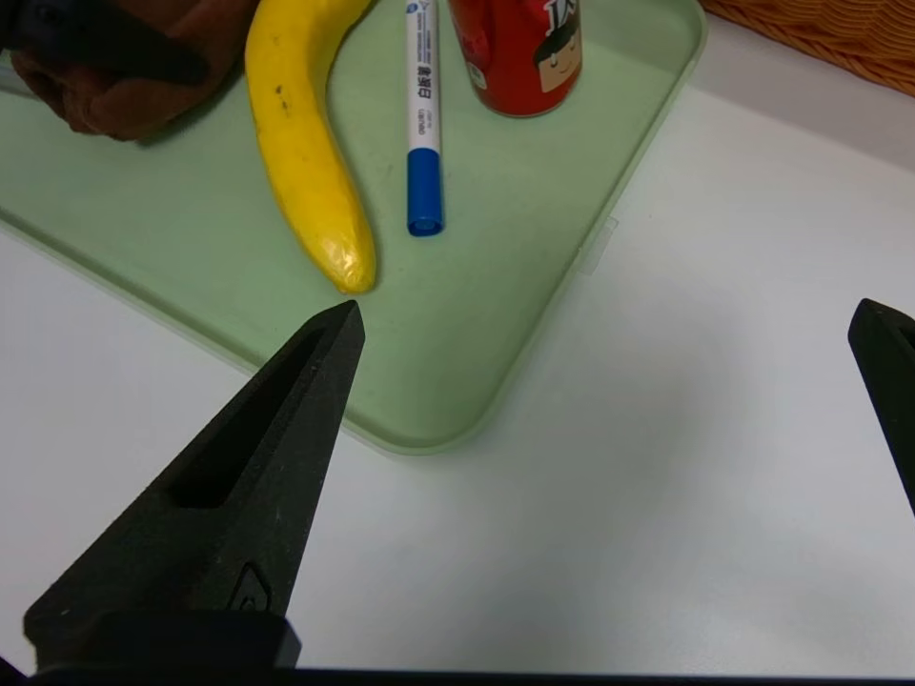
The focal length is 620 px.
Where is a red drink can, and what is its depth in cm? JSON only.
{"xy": [518, 34], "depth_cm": 25.3}
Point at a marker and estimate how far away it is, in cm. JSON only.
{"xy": [425, 196], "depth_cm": 27.8}
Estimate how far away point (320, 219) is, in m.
0.259
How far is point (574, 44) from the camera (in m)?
0.275
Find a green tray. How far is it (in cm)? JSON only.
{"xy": [153, 212], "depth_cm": 30.0}
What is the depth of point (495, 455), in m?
0.255
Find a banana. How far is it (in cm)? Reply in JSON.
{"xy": [298, 30], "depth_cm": 28.7}
